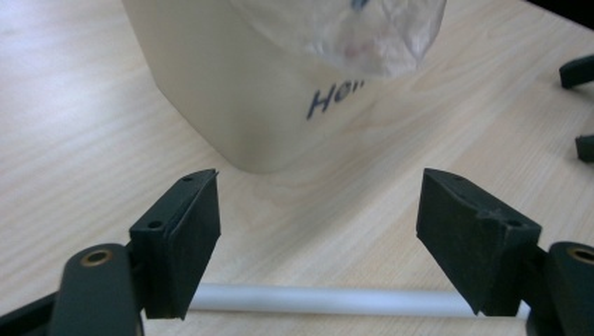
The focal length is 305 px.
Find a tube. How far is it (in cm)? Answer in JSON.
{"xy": [315, 299], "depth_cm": 15.7}
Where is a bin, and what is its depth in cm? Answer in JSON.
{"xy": [231, 90], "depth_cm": 14.4}
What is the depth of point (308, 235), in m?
0.18
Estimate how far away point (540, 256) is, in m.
0.07
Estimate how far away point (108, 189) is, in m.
0.18
